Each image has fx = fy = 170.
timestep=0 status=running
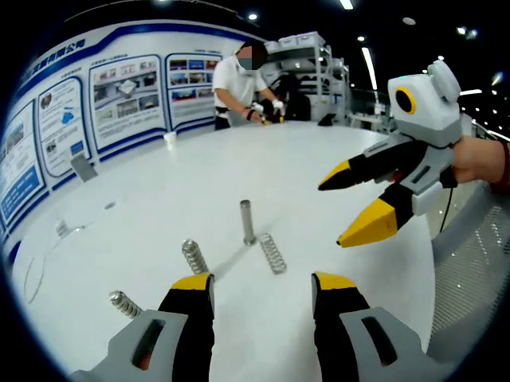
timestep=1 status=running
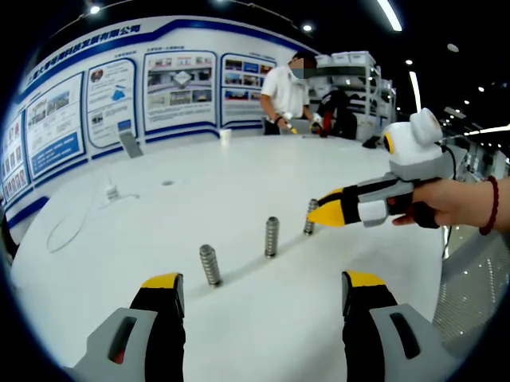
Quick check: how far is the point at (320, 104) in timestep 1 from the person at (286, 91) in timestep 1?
Measured in 3D, the distance from the point at (320, 104) in timestep 1 to the person at (286, 91) in timestep 1 is 1.06 metres.
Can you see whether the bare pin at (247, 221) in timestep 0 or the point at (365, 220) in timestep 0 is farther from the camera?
As for the bare pin at (247, 221) in timestep 0 and the point at (365, 220) in timestep 0, the farther away is the bare pin at (247, 221) in timestep 0.
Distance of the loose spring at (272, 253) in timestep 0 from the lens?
The scene depth at the loose spring at (272, 253) in timestep 0 is 0.18 metres.
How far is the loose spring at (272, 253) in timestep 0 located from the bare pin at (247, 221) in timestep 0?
The direct distance between the loose spring at (272, 253) in timestep 0 and the bare pin at (247, 221) in timestep 0 works out to 0.05 metres.
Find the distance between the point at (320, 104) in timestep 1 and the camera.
The point at (320, 104) in timestep 1 has a depth from the camera of 2.05 metres.
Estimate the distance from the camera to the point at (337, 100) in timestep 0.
The distance from the camera to the point at (337, 100) in timestep 0 is 2.82 metres.
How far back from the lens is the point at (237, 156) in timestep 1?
The point at (237, 156) in timestep 1 is at a depth of 0.68 metres.
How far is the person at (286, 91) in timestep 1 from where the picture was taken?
The person at (286, 91) in timestep 1 lies at roughly 1.28 metres from the camera.
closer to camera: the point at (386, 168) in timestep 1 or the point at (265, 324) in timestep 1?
Of the point at (386, 168) in timestep 1 and the point at (265, 324) in timestep 1, the one in front from the camera's view is the point at (265, 324) in timestep 1.
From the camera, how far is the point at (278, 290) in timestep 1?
Relative to the camera, the point at (278, 290) in timestep 1 sits at a depth of 0.17 metres.
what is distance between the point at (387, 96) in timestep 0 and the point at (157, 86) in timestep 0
Straight-line distance, the point at (387, 96) in timestep 0 to the point at (157, 86) in timestep 0: 5.49 metres.
